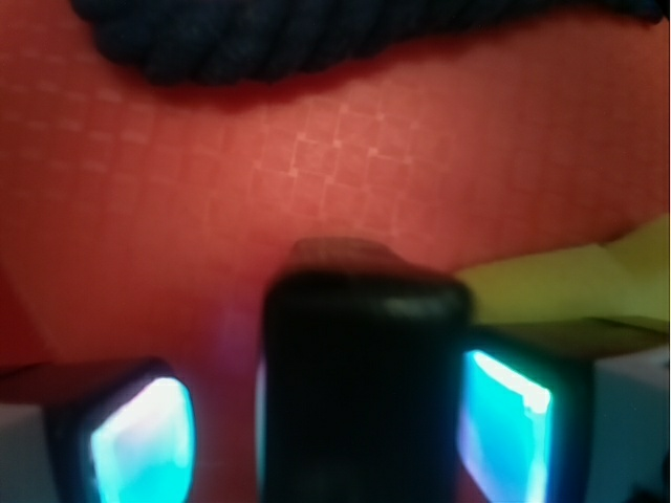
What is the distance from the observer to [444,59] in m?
0.077

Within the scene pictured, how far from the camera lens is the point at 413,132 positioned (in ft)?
0.255

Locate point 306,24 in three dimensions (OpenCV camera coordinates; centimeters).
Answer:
(-0.2, -4.6, 6.7)

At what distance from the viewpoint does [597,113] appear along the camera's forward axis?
0.260ft

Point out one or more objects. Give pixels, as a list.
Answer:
- black box (363, 388)
- yellow sponge (566, 284)

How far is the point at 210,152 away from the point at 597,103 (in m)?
0.095

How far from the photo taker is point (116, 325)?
7.7 cm

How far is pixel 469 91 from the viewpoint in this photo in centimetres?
7.8

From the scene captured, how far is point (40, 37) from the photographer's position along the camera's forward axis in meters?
0.073

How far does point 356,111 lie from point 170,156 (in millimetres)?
43

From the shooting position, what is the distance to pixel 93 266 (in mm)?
76

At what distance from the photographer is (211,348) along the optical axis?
0.078 m

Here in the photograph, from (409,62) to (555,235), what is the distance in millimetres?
53

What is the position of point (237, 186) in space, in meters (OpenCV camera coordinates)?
(-0.018, -0.016, 0.077)
